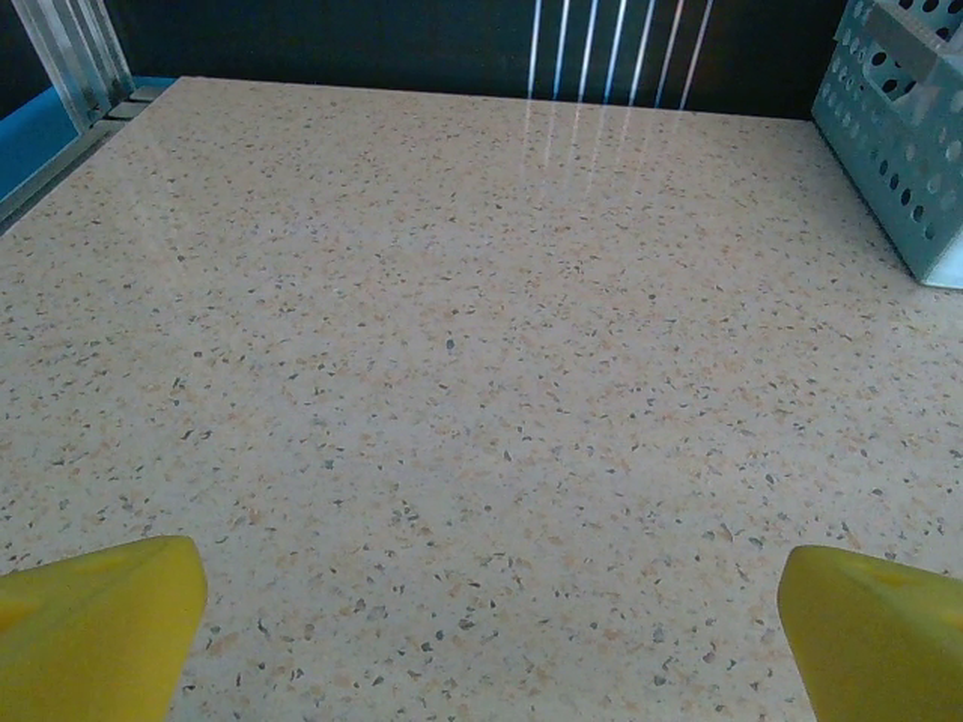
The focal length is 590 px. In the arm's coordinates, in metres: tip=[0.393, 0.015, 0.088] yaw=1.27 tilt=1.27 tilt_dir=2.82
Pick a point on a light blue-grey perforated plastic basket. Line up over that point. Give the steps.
Light blue-grey perforated plastic basket: at (888, 112)
Where the gripper would land: (472, 711)
Error right in the image ~ 0.208 m
Error up in the image ~ 0.270 m
Image right, in the arm's axes = (cos(yaw), sin(yaw)) = (cos(1.27), sin(1.27)) = (0.296, 0.955)
Image up, in the arm's axes = (-sin(yaw), cos(yaw)) = (-0.955, 0.296)
Move = error right * image right + error up * image up = 0.208 * (0.296, 0.955) + 0.270 * (-0.955, 0.296) = (-0.196, 0.279) m
New position = tip + move = (0.393, 0.015) + (-0.196, 0.279) = (0.197, 0.294) m
Length of the move = sqrt((-0.196)**2 + 0.279**2) = 0.341 m
Lined up to begin with (within 0.02 m)? 0.341 >= 0.02, so no
